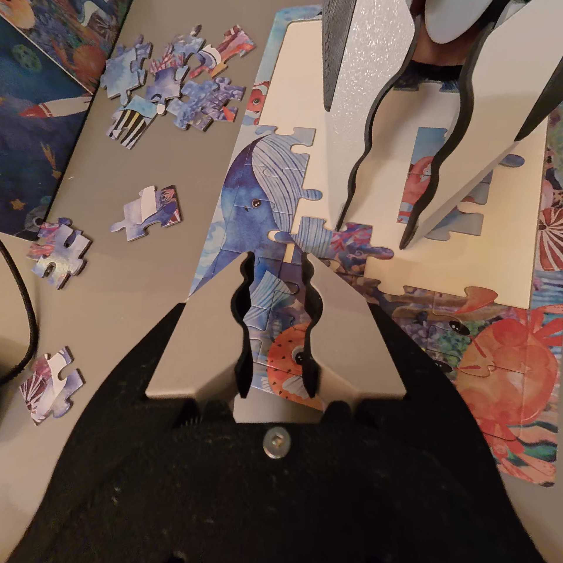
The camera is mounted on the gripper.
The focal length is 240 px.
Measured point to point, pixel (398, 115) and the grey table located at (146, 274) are 216mm apart.
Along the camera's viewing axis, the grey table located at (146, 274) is 180mm out.
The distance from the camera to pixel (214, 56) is 209mm.
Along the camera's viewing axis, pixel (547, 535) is 110mm out.
